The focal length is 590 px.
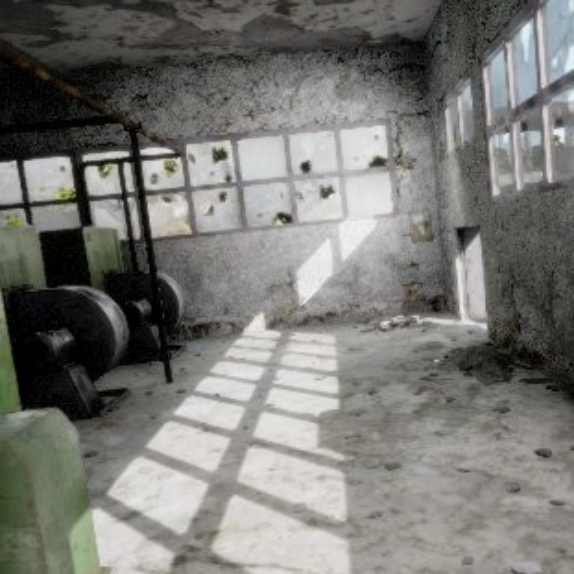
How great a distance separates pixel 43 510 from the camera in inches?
154

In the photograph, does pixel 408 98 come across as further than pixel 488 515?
Yes

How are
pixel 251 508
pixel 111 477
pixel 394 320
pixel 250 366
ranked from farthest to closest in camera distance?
pixel 394 320
pixel 250 366
pixel 111 477
pixel 251 508

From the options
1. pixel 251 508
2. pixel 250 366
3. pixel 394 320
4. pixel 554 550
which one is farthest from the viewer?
pixel 394 320

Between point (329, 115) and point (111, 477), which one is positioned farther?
point (329, 115)

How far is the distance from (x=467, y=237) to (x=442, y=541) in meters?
10.0

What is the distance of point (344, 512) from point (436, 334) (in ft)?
25.4

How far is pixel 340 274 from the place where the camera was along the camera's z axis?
15459 millimetres

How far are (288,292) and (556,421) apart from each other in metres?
9.86

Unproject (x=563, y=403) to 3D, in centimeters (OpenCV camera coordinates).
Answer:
(341, 143, 685)

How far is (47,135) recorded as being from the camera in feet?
51.5

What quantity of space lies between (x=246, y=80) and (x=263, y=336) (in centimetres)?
645

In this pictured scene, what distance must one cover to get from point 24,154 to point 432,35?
1044cm

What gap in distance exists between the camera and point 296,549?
449cm

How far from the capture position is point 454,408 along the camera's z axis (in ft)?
23.7

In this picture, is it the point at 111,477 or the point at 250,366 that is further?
the point at 250,366

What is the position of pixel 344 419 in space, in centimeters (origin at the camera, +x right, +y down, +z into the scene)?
(76, 169, 742)

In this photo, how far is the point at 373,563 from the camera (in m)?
4.11

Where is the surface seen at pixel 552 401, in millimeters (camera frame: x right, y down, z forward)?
(3330, 1431, 6978)

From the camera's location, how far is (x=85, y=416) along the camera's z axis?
9.17 m

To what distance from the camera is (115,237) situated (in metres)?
14.6

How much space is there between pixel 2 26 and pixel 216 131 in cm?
495

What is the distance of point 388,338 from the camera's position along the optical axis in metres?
12.3
